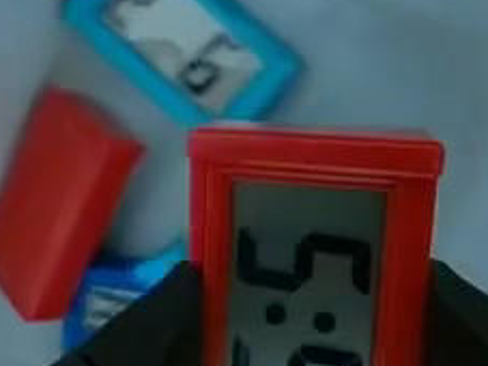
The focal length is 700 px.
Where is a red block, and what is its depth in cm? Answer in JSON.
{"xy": [76, 156], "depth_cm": 20.4}
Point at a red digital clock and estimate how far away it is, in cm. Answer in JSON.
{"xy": [310, 199], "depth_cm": 9.6}
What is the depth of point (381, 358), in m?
0.097
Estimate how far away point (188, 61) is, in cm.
19.8
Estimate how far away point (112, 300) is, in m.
0.218
